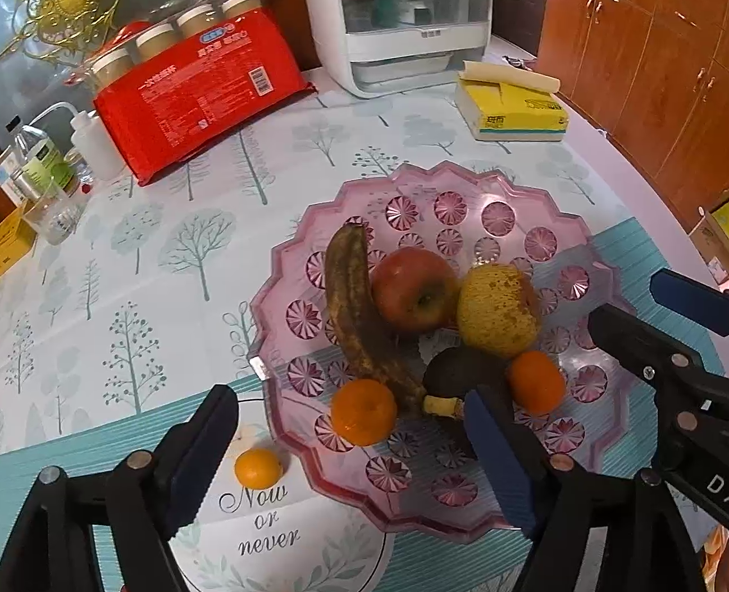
Depth reading at the spot at pixel <424, 590>?
a. 20.3 inches
b. 34.1 inches
c. 7.2 inches
d. 12.1 inches
Answer: c. 7.2 inches
Guess how far the spot at pixel <308, 384> is from the lens.
a. 5.3 inches
b. 1.9 inches
c. 8.7 inches
d. 3.2 inches
Answer: c. 8.7 inches
Looking at this photo, is the spot at pixel <455, 118> farther from the camera than the spot at pixel <137, 111>?
a. Yes
b. No
Answer: a. Yes
Along the viewing direction, how far away is the spot at pixel <258, 118>?
a. 17.9 inches
b. 34.0 inches
Answer: a. 17.9 inches
